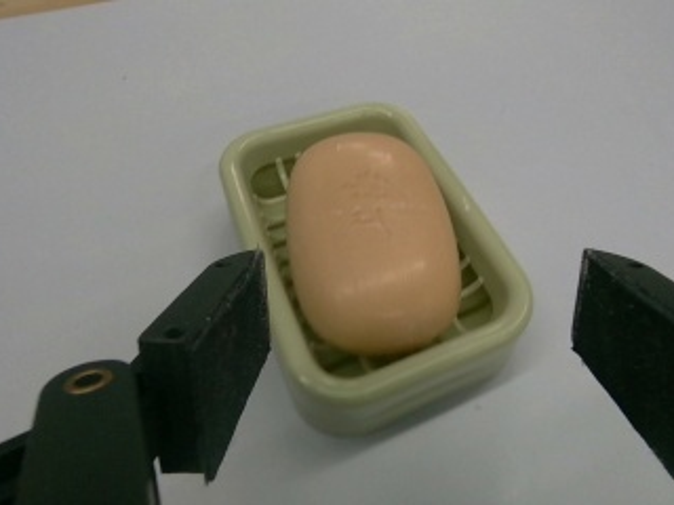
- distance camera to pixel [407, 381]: 13 cm.
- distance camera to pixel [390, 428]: 15 cm.
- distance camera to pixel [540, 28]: 29 cm.
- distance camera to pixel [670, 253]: 19 cm.
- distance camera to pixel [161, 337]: 7 cm.
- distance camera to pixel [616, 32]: 29 cm.
